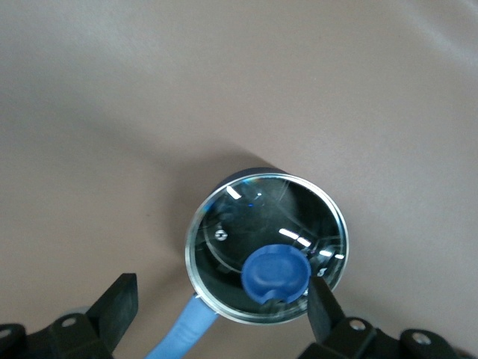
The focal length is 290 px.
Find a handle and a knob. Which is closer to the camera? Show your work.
Handle: at (179, 340), depth ≈ 31.3 cm
Knob: at (275, 274), depth ≈ 25.9 cm
Depths: 25.9 < 31.3
Closer to the camera: knob
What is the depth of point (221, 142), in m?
0.363
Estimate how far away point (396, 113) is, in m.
0.367
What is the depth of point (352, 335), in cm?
9.9
